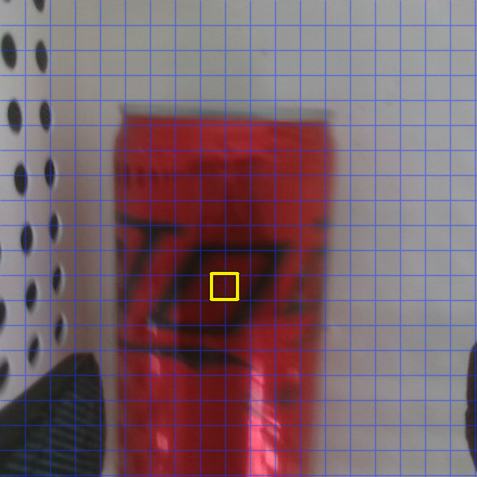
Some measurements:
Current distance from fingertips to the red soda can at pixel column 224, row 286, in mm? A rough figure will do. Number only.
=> 39
